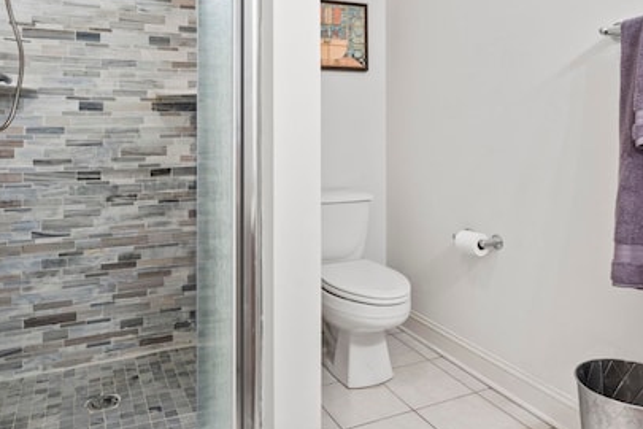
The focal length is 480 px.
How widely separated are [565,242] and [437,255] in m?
0.72

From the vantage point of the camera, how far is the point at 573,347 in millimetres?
1737

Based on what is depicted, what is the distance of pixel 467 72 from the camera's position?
213cm

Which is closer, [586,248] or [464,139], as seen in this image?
[586,248]

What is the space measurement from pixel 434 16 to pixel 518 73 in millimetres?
634

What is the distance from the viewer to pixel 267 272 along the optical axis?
55.4 inches

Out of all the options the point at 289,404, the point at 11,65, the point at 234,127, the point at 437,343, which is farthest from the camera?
the point at 437,343

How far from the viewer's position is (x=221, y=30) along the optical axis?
1.14 meters

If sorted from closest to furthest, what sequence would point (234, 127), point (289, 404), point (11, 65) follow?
point (234, 127) < point (289, 404) < point (11, 65)

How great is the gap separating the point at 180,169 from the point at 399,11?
1.42 meters

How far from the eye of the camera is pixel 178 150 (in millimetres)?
2183

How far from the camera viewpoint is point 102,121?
2036mm

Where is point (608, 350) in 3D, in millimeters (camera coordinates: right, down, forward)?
(938, 441, 1622)

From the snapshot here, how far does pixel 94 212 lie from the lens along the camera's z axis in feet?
6.80

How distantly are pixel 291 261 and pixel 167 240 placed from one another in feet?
3.32

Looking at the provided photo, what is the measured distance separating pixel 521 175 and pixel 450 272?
62 centimetres

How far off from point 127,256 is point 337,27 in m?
1.57

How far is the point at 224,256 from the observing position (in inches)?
45.4

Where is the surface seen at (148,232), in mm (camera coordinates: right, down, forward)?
(-781, 78, 2176)

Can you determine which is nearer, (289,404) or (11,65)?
(289,404)

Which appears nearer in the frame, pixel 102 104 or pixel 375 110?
pixel 102 104

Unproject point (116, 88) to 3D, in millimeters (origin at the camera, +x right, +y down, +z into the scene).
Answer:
(-880, -543, 2041)

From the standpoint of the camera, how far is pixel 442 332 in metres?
2.36
